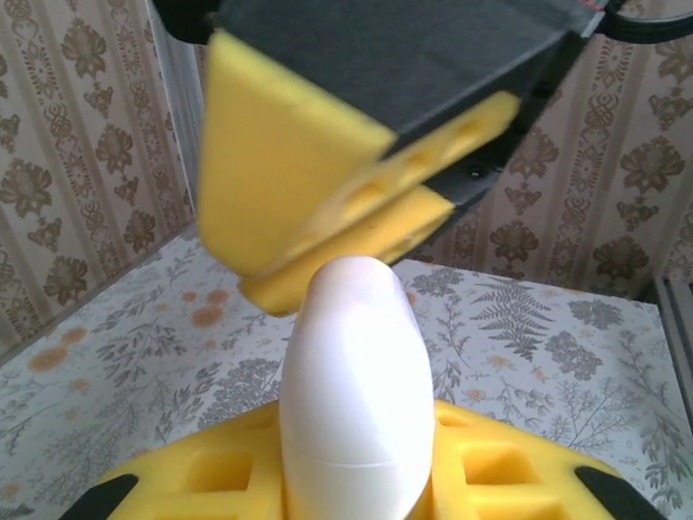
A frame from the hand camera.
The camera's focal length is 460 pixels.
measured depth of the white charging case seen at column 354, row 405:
56 mm
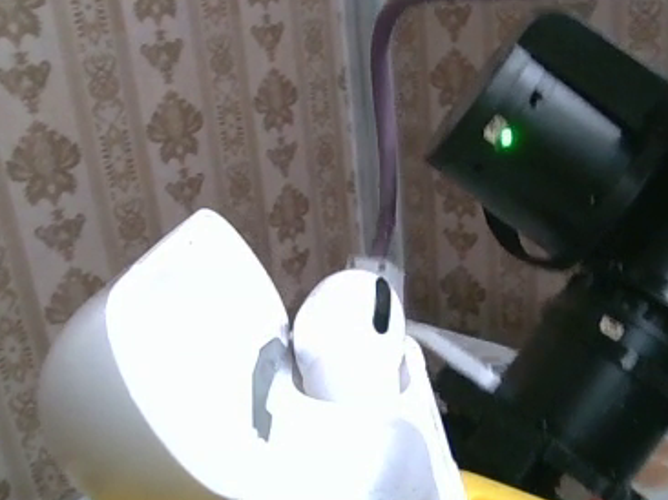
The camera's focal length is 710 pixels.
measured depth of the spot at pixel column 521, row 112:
226 mm
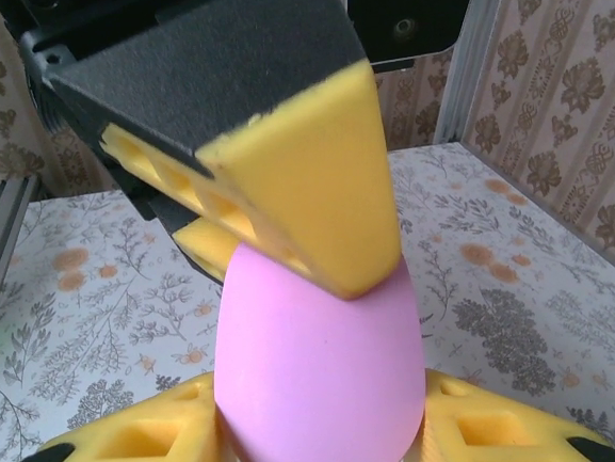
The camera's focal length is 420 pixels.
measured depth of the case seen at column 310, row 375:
74 mm
